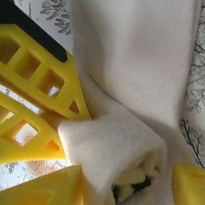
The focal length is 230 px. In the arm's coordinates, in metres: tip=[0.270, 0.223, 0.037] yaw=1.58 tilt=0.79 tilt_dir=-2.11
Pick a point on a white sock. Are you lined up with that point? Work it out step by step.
White sock: pixel (136, 18)
Going straight down, the gripper lands at: (129, 175)
Offset right in the image ~ -0.011 m, ignoring height (the point only appears right of the landing spot because of the viewpoint)
Offset up in the image ~ 0.068 m
Image right, in the arm's axes = (cos(yaw), sin(yaw)) = (cos(1.58), sin(1.58)) = (-0.009, 1.000)
Image up, in the arm's axes = (-sin(yaw), cos(yaw)) = (-1.000, -0.009)
Move = offset right * image right + offset up * image up = -0.011 * (-0.009, 1.000) + 0.068 * (-1.000, -0.009) = (-0.068, -0.012) m
Target = tip + move = (0.270, 0.223) + (-0.068, -0.012) = (0.202, 0.211) m
Length of the move = sqrt((-0.068)**2 + (-0.012)**2) = 0.069 m
Lined up (within 0.02 m)? 0.069 >= 0.02, so no
